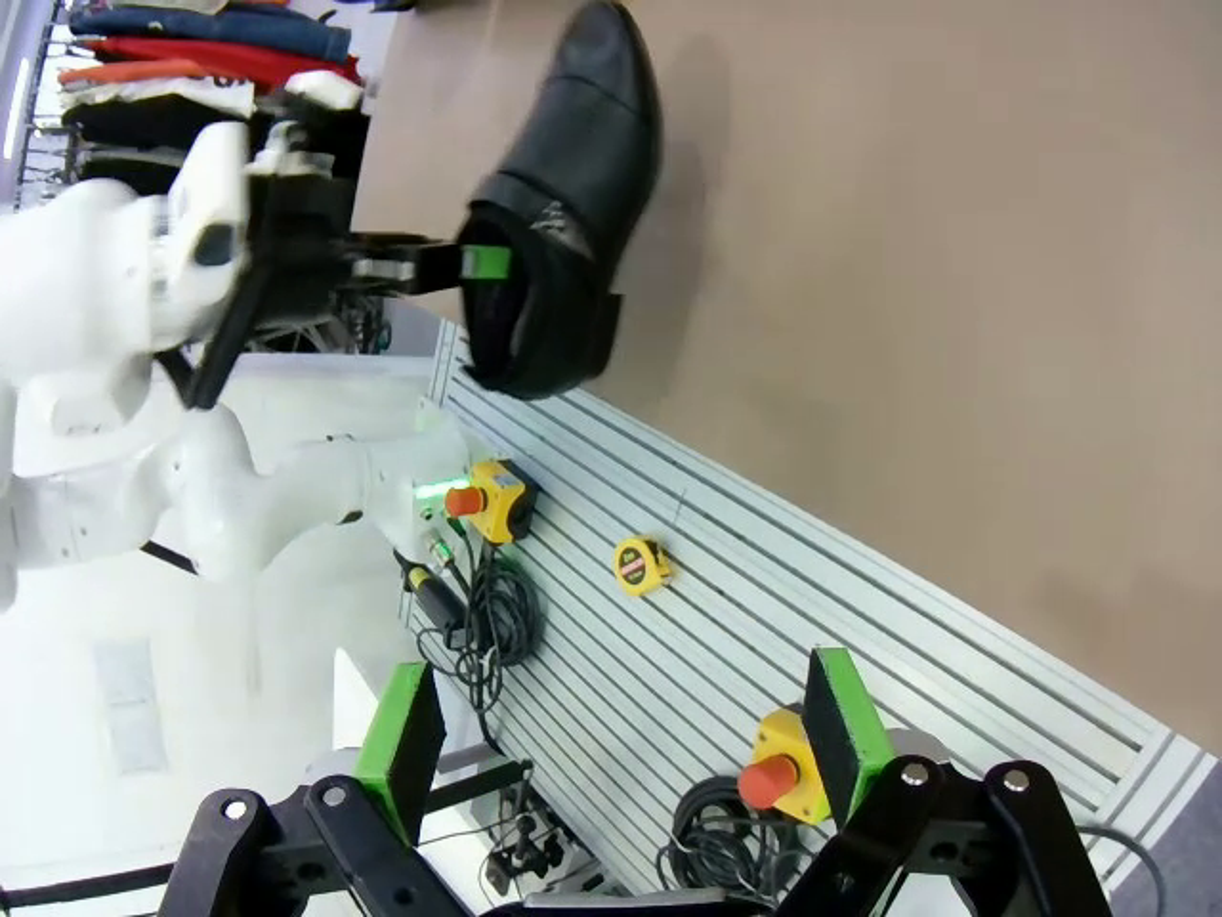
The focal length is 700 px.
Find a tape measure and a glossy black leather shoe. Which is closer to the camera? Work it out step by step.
Tape measure: pixel (642, 568), depth: about 70.0 cm
Glossy black leather shoe: pixel (566, 199), depth: about 39.6 cm
Compare the depths: 39.6 < 70.0
Closer: glossy black leather shoe
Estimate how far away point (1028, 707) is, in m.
0.430
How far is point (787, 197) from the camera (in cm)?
41.1
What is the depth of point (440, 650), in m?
1.022
